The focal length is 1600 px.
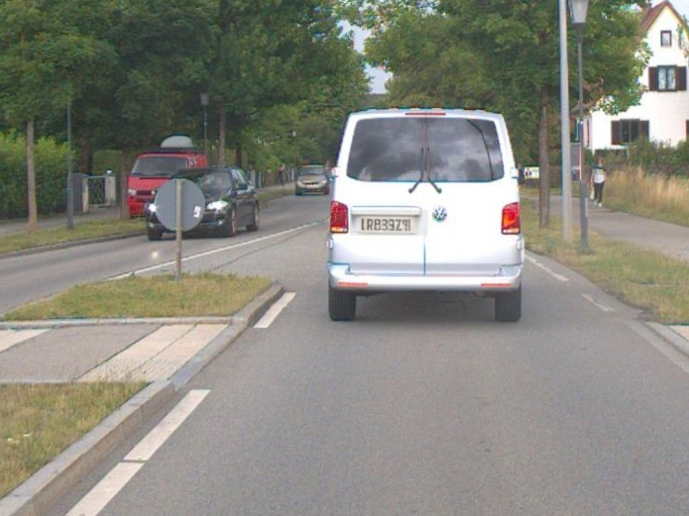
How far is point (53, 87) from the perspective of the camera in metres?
33.2

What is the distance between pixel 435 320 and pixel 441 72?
109 ft

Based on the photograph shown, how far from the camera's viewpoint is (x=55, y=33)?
33.1 metres

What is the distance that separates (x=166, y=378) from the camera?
1141cm

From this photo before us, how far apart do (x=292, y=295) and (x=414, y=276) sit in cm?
405

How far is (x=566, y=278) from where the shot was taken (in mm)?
20787

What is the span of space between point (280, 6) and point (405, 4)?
12928mm

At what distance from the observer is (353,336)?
14234mm

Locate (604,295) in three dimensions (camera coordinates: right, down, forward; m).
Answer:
(3.01, 0.41, 18.44)

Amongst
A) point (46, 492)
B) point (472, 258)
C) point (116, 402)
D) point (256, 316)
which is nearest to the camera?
point (46, 492)

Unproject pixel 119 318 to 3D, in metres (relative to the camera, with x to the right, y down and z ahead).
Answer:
(-2.09, 0.53, 15.12)

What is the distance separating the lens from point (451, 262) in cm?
1436

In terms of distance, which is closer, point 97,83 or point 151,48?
point 97,83

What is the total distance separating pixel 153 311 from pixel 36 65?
18.2 meters

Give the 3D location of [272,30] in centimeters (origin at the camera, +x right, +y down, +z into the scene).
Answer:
(-263, -796, 5841)

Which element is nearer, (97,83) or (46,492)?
(46,492)

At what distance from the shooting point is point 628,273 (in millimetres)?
21135

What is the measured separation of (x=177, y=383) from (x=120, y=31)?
91.7ft

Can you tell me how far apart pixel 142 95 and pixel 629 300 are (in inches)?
872

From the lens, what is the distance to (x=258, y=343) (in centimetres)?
1372

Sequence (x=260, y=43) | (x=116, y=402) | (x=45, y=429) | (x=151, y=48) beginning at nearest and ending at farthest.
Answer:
1. (x=45, y=429)
2. (x=116, y=402)
3. (x=151, y=48)
4. (x=260, y=43)

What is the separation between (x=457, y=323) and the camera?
1507cm

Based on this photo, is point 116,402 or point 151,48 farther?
point 151,48
